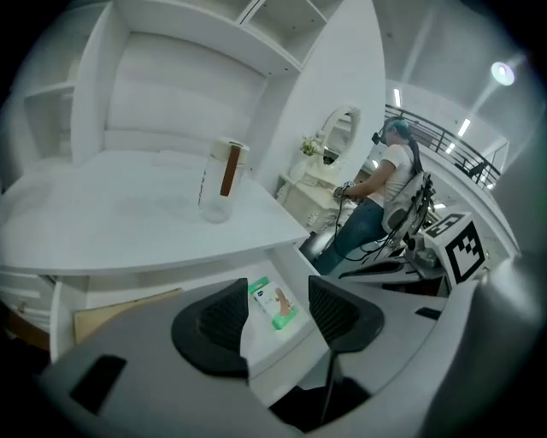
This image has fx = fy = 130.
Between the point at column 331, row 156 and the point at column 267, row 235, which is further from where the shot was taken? It would be the point at column 331, row 156.
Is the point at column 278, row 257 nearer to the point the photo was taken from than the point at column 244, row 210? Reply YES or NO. NO
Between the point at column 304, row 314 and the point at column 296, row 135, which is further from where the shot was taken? The point at column 296, row 135.
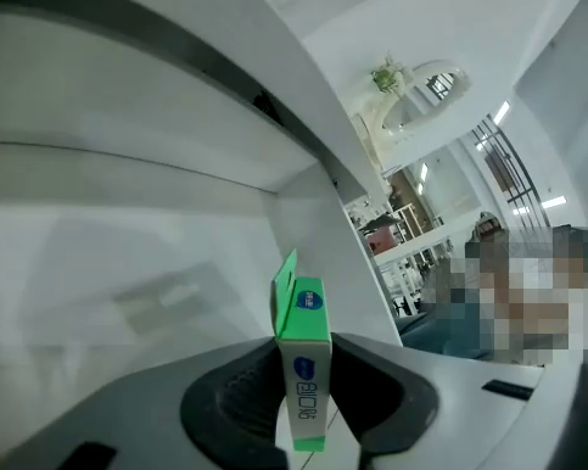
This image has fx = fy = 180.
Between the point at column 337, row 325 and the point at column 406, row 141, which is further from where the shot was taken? It would be the point at column 406, row 141.
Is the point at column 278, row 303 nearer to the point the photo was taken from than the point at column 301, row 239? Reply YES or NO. YES
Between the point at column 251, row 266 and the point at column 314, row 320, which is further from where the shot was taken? The point at column 251, row 266.
